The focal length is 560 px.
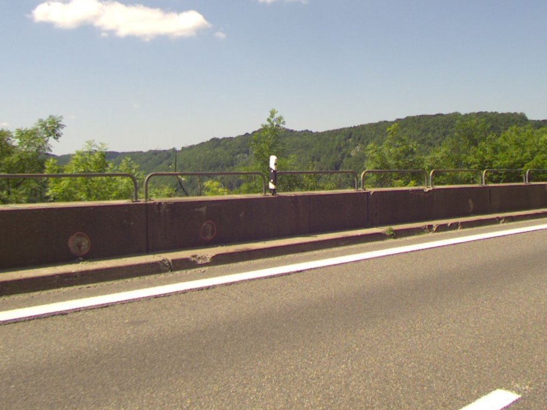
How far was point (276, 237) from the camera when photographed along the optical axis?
957 cm

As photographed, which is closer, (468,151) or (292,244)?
(292,244)

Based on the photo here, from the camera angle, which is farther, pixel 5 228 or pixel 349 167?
pixel 349 167

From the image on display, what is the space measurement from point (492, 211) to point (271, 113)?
634cm

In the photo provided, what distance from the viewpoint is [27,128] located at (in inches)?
644

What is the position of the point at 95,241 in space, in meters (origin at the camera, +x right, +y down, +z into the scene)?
(-2.39, 0.46, 7.50)

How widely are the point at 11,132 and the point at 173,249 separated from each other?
34.7 feet

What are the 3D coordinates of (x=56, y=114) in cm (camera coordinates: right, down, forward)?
(-628, -252, 1592)

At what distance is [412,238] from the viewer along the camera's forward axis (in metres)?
10.6

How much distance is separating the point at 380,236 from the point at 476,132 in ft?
72.7

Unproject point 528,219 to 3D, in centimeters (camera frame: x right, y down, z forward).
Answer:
(634, 34, 1404)

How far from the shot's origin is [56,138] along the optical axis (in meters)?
16.0

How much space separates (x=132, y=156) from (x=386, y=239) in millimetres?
7300

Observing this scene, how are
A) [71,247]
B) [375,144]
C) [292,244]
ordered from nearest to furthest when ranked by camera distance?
[71,247] → [292,244] → [375,144]

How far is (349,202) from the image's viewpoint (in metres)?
10.9

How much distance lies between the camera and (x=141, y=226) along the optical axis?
7900 millimetres

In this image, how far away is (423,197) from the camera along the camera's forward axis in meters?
12.6

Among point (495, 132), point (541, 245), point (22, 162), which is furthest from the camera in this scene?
point (495, 132)

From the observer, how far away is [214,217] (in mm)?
8774

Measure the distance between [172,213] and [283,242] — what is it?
185 centimetres

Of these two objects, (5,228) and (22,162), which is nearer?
(5,228)

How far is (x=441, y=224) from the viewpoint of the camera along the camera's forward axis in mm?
11917

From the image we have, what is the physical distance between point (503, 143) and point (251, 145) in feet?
60.2
